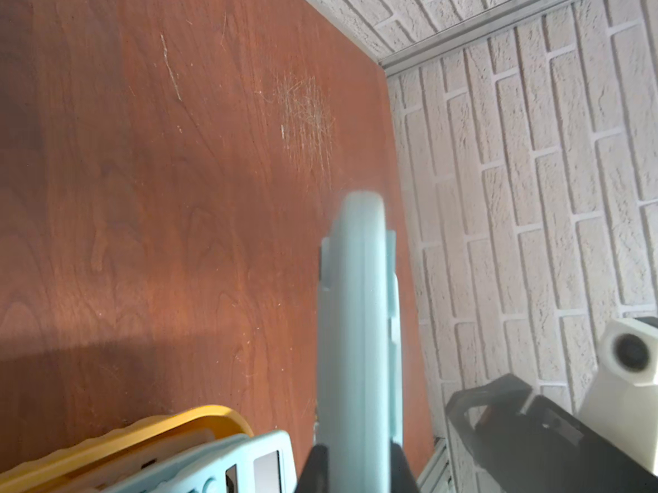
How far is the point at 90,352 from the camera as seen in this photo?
258 mm

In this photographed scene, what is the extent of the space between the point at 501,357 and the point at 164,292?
1.984 feet

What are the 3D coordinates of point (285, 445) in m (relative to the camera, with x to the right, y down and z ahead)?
(-0.028, 0.125, 0.256)

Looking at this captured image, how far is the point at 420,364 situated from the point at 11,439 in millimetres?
611

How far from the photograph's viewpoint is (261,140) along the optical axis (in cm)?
41.6

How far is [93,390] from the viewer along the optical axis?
0.256 m

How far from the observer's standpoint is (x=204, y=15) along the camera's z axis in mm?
376

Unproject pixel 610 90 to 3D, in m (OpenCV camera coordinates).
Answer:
(0.458, -0.237, 0.569)

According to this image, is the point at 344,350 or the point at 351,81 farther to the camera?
the point at 351,81

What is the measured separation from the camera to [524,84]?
2.105ft

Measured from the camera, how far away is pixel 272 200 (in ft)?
1.372

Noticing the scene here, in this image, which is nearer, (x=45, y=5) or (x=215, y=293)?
(x=45, y=5)

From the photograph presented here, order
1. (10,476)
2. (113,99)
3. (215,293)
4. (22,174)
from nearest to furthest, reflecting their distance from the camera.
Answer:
(10,476)
(22,174)
(113,99)
(215,293)

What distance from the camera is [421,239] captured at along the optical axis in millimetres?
757

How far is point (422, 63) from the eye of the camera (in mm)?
746

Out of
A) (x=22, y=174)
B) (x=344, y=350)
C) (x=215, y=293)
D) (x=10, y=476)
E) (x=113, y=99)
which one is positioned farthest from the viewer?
(x=215, y=293)

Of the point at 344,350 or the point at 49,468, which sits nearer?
the point at 344,350

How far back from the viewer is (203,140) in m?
0.353

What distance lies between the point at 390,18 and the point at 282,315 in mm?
533

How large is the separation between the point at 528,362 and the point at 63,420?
2.192 feet

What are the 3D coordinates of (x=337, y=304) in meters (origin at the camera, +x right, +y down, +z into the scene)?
(0.002, 0.011, 0.075)

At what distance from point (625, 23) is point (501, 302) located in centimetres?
47.1

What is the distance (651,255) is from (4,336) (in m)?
0.755
